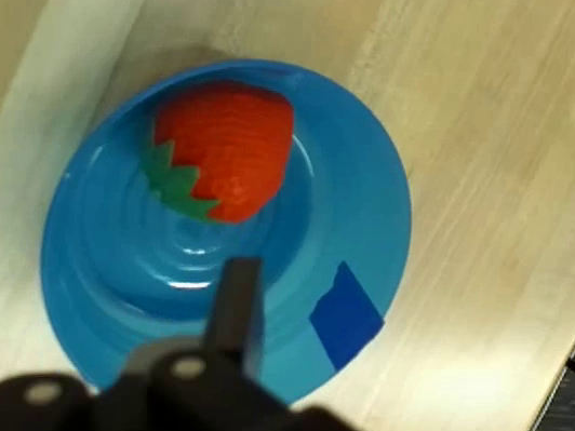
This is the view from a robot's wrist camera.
- Tell me which of the blue bowl and the red toy strawberry sits nearer to the lens.
= red toy strawberry
- How much distance lies between the red toy strawberry @ (x=240, y=142) and the blue bowl @ (x=348, y=173), point to point, in centimeters? Number only.
= 5.6
- I'm wondering whether the red toy strawberry is less wide than 8 cm. Reply YES or NO.
= YES
